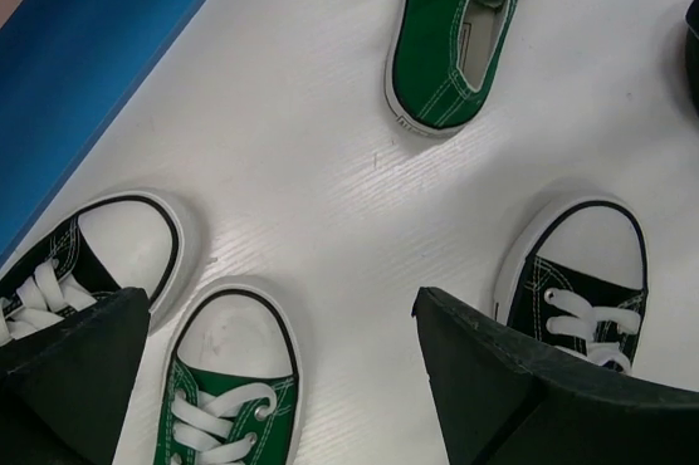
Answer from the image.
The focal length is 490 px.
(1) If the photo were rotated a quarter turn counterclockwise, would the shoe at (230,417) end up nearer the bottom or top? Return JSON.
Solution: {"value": "bottom"}
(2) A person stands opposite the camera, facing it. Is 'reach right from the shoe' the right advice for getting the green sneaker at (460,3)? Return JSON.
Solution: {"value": "no"}
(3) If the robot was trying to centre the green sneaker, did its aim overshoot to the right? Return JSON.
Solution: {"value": "no"}
